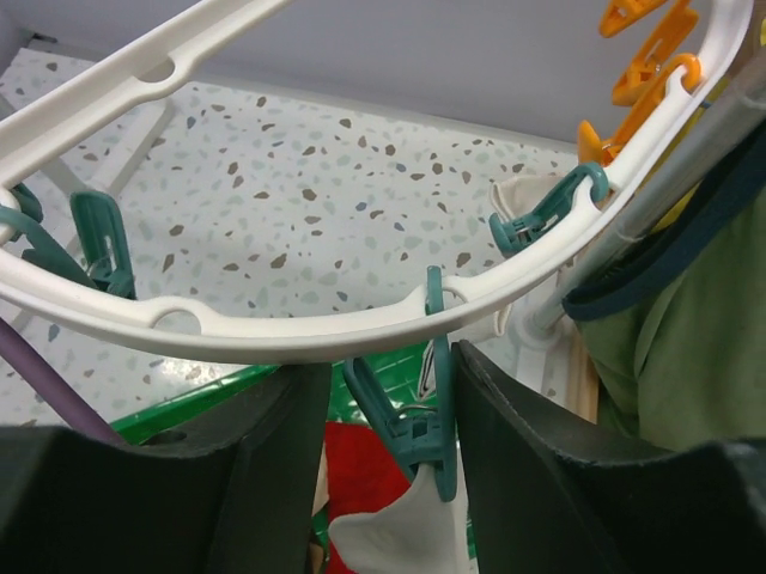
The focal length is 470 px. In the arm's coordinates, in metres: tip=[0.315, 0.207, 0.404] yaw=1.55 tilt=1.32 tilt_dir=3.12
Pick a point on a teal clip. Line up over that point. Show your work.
Teal clip: at (421, 437)
Spot straight below the gripper: (388, 350)
Error right in the image ~ 0.010 m
Error up in the image ~ -0.027 m
Image right, in the arm's axes = (cos(yaw), sin(yaw)) = (cos(1.55), sin(1.55)) = (0.021, 1.000)
Image up, in the arm's axes = (-sin(yaw), cos(yaw)) = (-1.000, 0.021)
Move = error right * image right + error up * image up = 0.010 * (0.021, 1.000) + (-0.027) * (-1.000, 0.021) = (0.027, 0.009) m
Goal = tip + move = (0.315, 0.207) + (0.027, 0.009) = (0.342, 0.216) m
Distance to move = sqrt(0.027**2 + 0.009**2) = 0.028 m
Lined up to begin with (within 0.02 m)? 0.028 >= 0.02, so no
